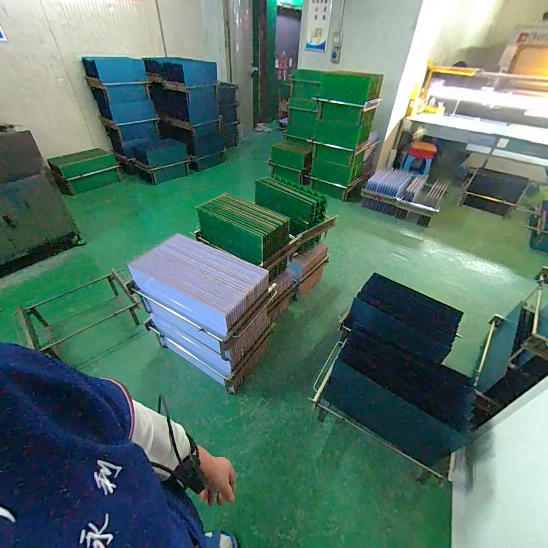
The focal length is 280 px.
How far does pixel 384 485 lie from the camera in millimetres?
1268

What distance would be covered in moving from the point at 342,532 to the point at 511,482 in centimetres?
68.9

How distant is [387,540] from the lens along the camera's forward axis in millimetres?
1163

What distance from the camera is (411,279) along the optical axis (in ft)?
8.092

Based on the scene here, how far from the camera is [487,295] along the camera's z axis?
228.5cm

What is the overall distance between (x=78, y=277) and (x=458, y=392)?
2.747 meters

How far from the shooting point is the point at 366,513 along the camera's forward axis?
121.8 centimetres

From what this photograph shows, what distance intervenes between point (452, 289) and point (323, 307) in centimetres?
120.1

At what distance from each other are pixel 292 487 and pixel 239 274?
1.022 metres

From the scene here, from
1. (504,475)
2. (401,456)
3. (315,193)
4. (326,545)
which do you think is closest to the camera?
(504,475)

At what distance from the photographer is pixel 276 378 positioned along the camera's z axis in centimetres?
164.9

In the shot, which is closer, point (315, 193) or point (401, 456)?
point (401, 456)

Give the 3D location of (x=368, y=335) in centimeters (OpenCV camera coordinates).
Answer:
(56.8, 37.1, 165.1)

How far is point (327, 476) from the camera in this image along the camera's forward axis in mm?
1317

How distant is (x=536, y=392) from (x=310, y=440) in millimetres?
971

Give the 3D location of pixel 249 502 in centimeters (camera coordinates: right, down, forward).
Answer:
(-10.9, 102.5, 123.4)

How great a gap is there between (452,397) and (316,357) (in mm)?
731

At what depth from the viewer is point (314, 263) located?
2030 millimetres

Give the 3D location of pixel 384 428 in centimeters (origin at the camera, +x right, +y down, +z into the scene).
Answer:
(56.3, 79.0, 140.2)

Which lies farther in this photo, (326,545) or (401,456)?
(401,456)

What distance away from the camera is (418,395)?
139.1 cm

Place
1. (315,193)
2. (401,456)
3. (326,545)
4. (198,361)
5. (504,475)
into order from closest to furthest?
(504,475) → (326,545) → (401,456) → (198,361) → (315,193)

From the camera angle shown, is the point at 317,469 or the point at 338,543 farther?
the point at 317,469
